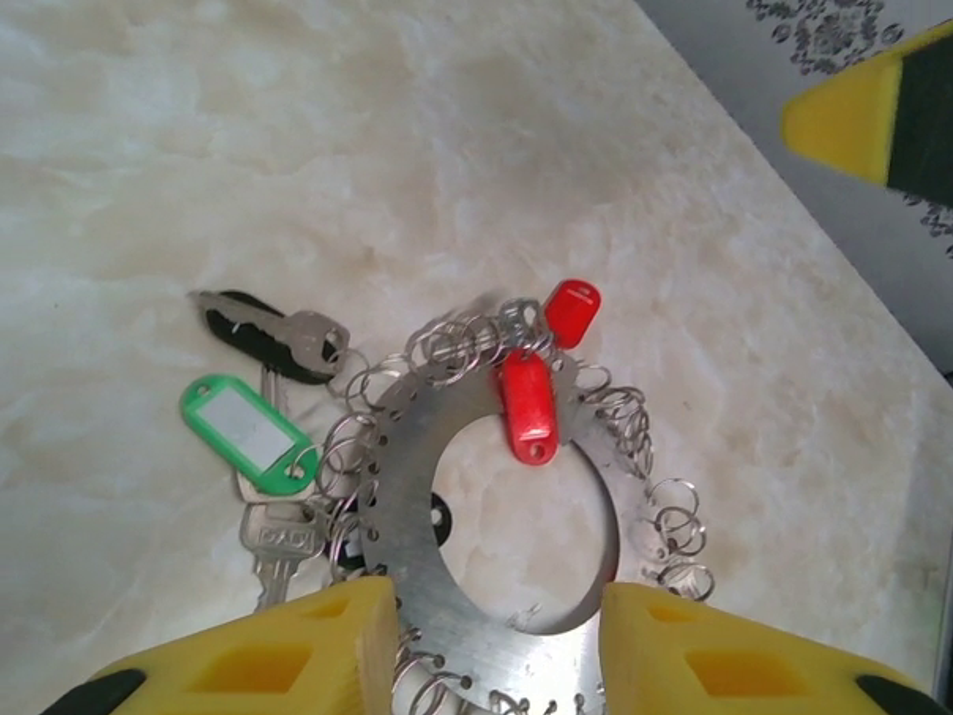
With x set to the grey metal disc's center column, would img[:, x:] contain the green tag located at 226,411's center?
no
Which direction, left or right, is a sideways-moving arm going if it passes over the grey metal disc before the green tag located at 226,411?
left
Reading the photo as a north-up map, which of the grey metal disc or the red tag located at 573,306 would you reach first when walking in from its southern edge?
the grey metal disc
